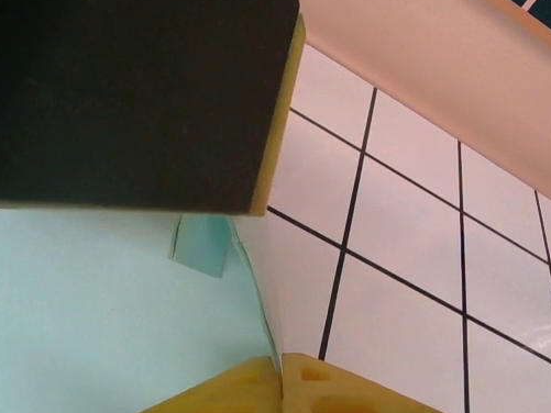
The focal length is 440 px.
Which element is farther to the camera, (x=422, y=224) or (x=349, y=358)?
(x=422, y=224)

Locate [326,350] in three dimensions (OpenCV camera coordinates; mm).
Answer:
(27, 78, 232)

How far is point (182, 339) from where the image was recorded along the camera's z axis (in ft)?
0.645

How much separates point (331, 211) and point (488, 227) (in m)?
0.163

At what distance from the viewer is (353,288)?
0.265 meters

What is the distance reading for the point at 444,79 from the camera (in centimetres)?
42.1

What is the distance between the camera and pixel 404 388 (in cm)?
24.1

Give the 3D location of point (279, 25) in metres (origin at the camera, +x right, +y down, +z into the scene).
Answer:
(0.001, -0.026, 0.063)

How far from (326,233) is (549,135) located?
29.8 cm

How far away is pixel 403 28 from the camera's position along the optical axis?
0.399 metres

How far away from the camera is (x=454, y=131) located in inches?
17.57

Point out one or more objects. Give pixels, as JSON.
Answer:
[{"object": "dark block", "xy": [99, 69]}]

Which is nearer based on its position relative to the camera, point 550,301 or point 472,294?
point 472,294

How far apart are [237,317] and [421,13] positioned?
32.1 centimetres

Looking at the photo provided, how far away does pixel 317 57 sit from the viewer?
39.2 centimetres

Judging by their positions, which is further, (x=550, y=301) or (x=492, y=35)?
(x=492, y=35)

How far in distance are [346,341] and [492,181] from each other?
25.8cm

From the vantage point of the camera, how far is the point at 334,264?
0.269m
